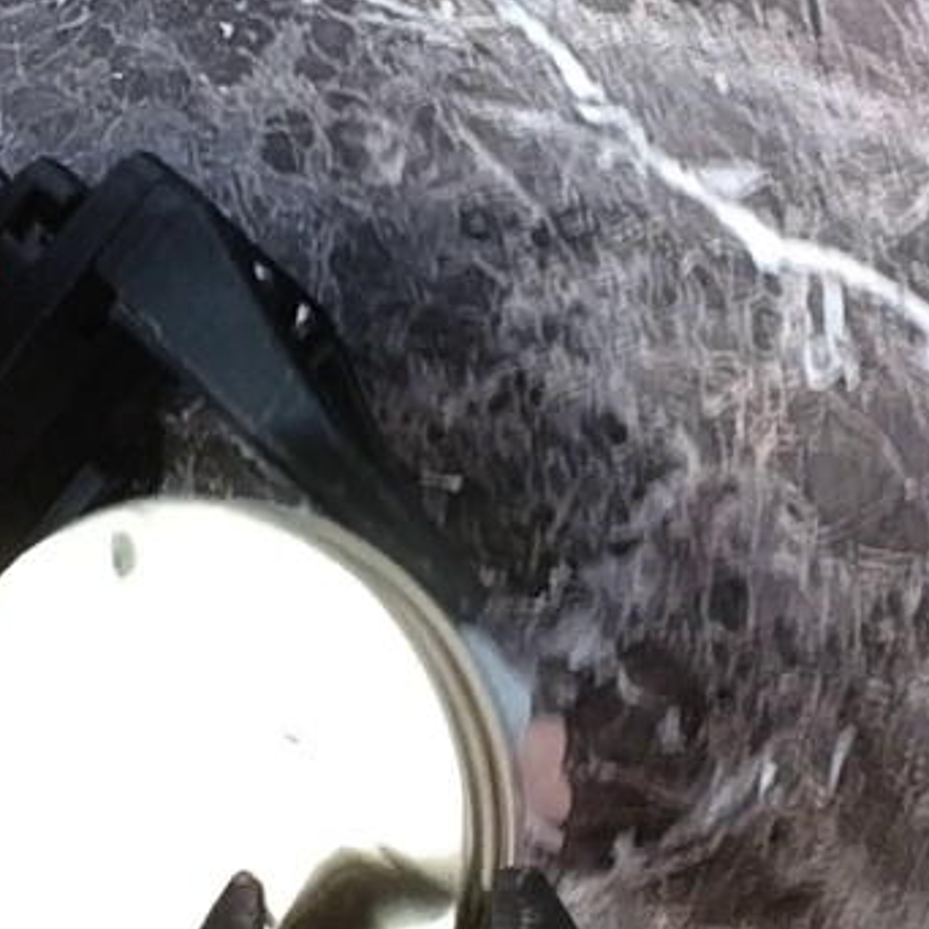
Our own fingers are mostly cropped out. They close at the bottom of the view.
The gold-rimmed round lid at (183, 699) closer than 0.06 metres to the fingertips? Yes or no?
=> Yes.
